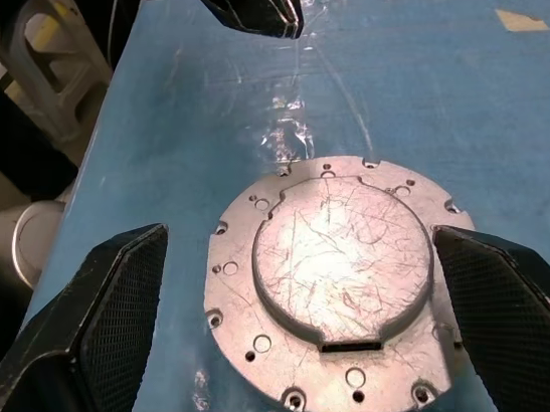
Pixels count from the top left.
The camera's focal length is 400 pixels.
- In terms of distance from the camera, by what margin does pixel 169,387 exceed the lid at 337,291?
- Pixel 169,387 sits 3.6 centimeters further back.
- How far is the lid at 337,291 to pixel 321,231?
- I'd say 2.0 centimeters.
- pixel 272,108 further from lens than pixel 162,211
(Y/N)
- Y
- From the camera, how far is pixel 211,36?
- It's about 28.4 centimeters away.
- Could you estimate how much farther pixel 133,181 is from the camera than pixel 321,231?
- By about 8.6 centimeters.
- how far apart pixel 162,211 and pixel 133,181
- Straight line: 2.9 centimeters.
- quick q: pixel 252,232 under 6 centimeters from the cam? (Y/N)
- N
